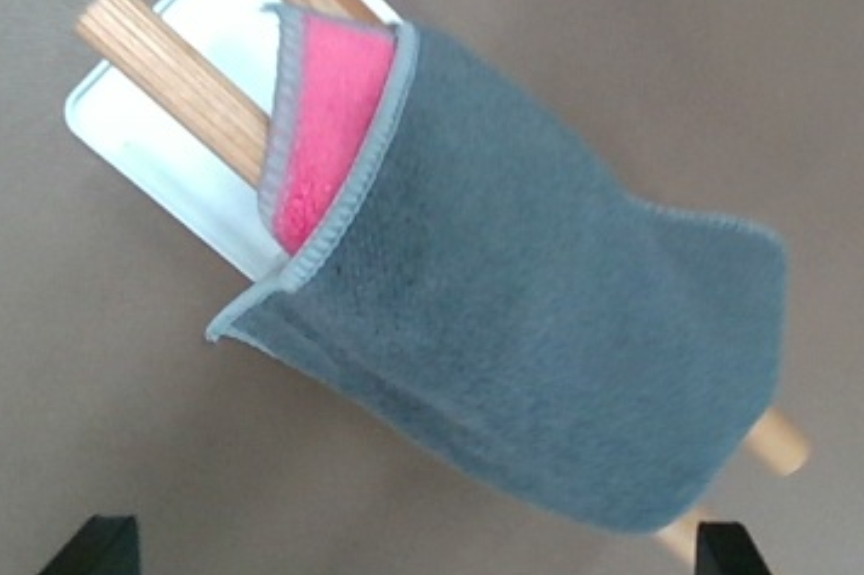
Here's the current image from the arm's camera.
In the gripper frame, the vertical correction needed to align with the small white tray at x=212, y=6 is 11.0 centimetres up.
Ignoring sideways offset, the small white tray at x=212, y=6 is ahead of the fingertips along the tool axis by 17.5 centimetres.
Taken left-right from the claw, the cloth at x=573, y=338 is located 3.4 centimetres right.
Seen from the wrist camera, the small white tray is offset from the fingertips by 8.4 centimetres left.
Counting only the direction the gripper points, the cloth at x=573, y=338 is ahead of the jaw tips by 7.8 centimetres.
